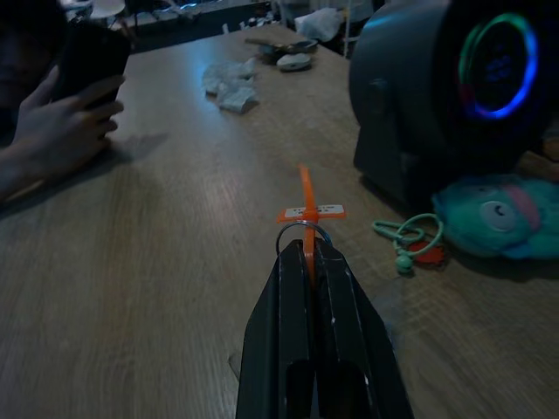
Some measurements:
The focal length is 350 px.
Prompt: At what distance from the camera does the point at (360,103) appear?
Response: 29.7 cm

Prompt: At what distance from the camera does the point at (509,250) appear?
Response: 23.7 cm

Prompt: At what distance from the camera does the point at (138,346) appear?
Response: 24.4 cm

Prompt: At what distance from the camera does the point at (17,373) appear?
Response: 24.0 cm

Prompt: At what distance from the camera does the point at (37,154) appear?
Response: 40.6 cm

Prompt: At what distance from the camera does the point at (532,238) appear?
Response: 23.7 cm

